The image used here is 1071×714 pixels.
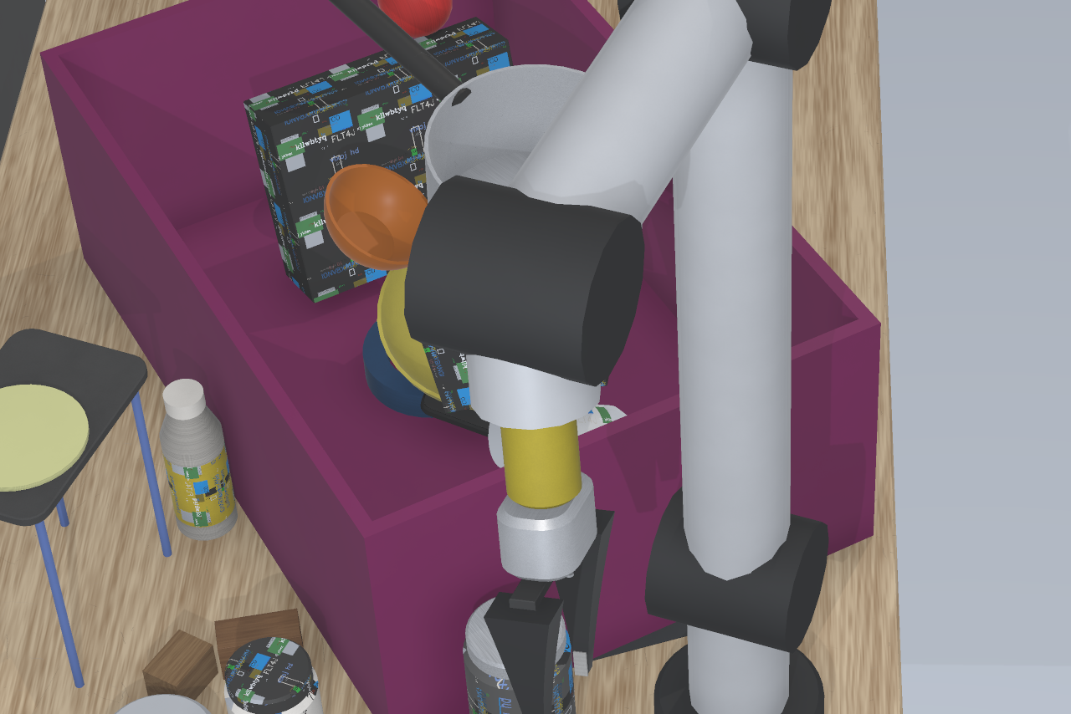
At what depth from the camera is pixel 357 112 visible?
238.8 cm

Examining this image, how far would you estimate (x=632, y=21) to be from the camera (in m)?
1.620

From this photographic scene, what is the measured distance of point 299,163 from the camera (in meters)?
2.383

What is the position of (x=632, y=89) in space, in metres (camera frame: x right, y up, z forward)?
(0.051, 0.141, 1.587)

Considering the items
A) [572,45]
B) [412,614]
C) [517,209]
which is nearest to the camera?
[517,209]

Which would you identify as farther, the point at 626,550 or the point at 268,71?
the point at 268,71

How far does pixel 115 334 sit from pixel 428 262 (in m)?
0.959

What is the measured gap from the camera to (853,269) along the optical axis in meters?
2.462

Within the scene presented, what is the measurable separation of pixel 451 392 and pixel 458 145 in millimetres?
271

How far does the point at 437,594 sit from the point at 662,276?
46.8cm

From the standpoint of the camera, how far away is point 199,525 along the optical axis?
2.273 metres

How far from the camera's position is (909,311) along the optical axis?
3644mm

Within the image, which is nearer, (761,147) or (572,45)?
(761,147)

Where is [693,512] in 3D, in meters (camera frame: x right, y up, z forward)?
(0.102, -0.101, 1.949)

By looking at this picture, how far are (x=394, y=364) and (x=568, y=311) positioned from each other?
0.789 m

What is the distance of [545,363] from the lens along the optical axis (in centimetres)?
154.2

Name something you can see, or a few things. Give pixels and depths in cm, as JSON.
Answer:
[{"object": "bottle", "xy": [197, 463], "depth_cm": 222.7}]

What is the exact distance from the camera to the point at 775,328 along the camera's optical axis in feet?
5.987
